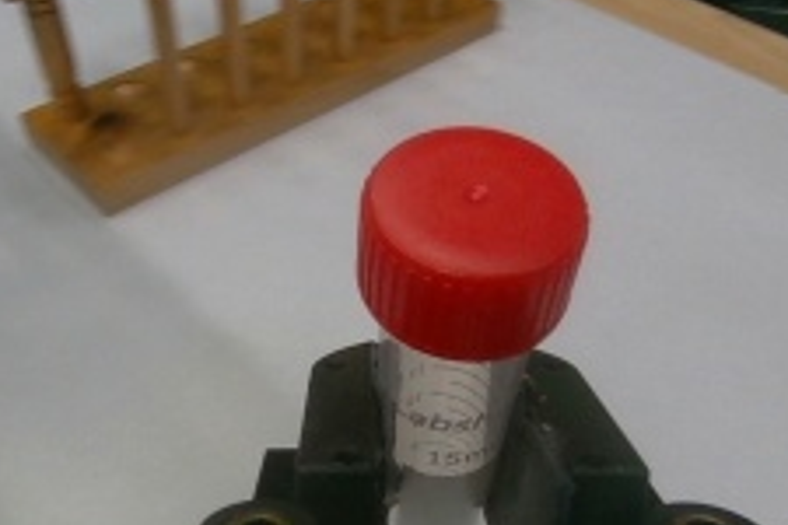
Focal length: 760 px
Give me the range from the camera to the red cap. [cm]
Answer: 6.3 cm.
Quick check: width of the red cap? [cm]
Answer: 1.8 cm.
